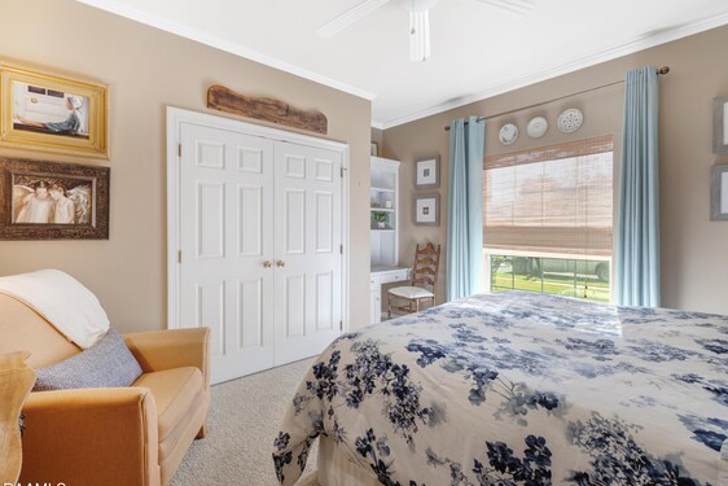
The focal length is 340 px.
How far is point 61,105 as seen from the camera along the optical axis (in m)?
2.06

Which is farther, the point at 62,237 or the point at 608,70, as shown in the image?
the point at 608,70

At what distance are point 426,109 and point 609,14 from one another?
82.7 inches

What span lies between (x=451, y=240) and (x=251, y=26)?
111 inches

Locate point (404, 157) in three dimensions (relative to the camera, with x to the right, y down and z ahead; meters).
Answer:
(0.56, -1.17, 4.55)

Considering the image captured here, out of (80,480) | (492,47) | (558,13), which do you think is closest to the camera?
(80,480)

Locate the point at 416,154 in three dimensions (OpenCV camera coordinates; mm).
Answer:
(695, -1166, 4400)

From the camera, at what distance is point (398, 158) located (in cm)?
464

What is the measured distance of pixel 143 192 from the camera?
237 centimetres

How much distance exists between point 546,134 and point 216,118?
119 inches

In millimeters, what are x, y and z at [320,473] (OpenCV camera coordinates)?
(-204, 1087, 1601)

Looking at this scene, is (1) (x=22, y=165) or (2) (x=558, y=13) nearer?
(1) (x=22, y=165)

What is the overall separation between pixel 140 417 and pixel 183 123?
209 centimetres

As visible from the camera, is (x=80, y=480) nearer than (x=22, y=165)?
Yes

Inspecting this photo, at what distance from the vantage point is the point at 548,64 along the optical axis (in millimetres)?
3046

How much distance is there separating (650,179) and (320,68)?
9.54 feet

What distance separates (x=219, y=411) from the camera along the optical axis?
2.30 metres

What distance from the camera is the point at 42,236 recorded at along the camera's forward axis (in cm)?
202

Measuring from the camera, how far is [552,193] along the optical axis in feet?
10.6

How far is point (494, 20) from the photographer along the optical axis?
2.37 m

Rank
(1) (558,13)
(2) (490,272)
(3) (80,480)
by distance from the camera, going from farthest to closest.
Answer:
(2) (490,272)
(1) (558,13)
(3) (80,480)

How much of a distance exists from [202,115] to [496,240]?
305 centimetres

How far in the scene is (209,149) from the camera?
264 centimetres
